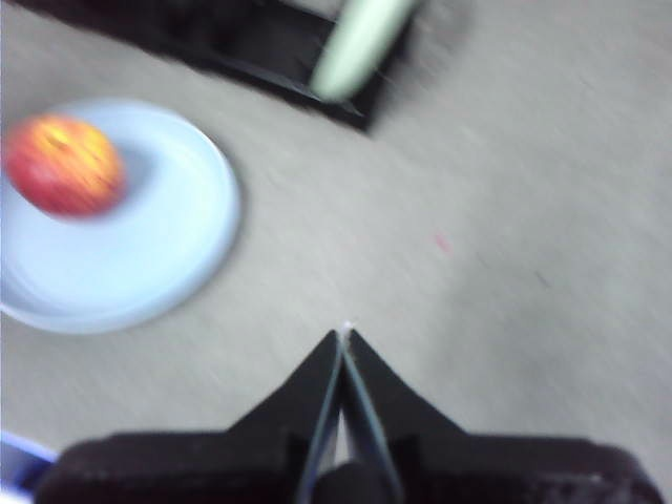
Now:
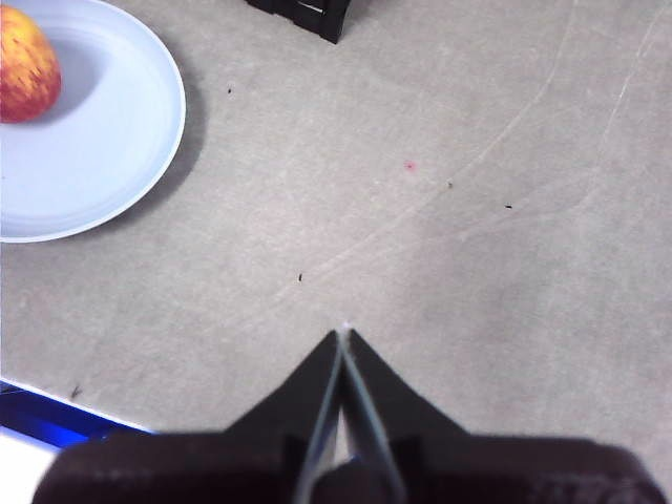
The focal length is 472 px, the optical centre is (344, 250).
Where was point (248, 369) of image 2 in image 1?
hidden
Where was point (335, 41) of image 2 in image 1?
[368, 134]
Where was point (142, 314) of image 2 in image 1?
[188, 390]
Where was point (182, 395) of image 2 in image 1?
hidden
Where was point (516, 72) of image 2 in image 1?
[540, 153]
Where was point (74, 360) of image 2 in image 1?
hidden
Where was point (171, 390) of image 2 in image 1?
hidden
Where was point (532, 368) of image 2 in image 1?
hidden
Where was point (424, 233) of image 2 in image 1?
[457, 308]
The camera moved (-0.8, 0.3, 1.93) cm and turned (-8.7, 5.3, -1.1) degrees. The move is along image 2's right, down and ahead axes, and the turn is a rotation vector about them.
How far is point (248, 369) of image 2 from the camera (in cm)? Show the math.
In image 1: hidden, so can't triangulate
Estimated depth ≈ 32.9 cm
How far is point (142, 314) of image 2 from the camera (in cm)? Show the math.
In image 1: (188, 390)
Lens distortion: small
Without the rotation = (188, 390) rotated by (8.7, -5.3, 1.1) degrees = (142, 315)
Disparity in y = 315 - 314 = 1 px, too small to triangulate
Estimated depth ≈ 32.7 cm
